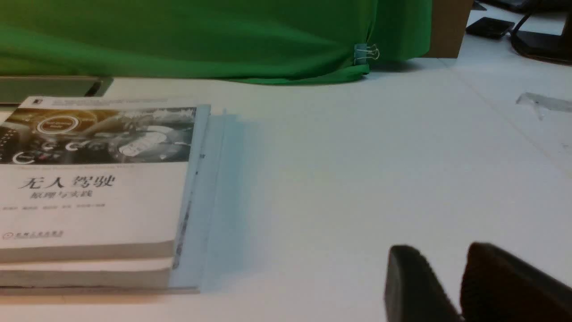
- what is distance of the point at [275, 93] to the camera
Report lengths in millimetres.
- Around 494 millimetres
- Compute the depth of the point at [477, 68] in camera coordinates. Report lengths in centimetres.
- Around 57 centimetres
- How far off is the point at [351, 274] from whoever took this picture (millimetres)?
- Around 267 millimetres
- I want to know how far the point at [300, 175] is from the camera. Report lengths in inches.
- Around 14 inches
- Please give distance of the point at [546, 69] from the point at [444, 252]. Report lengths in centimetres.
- Around 42 centimetres
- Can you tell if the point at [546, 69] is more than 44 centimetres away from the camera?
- Yes
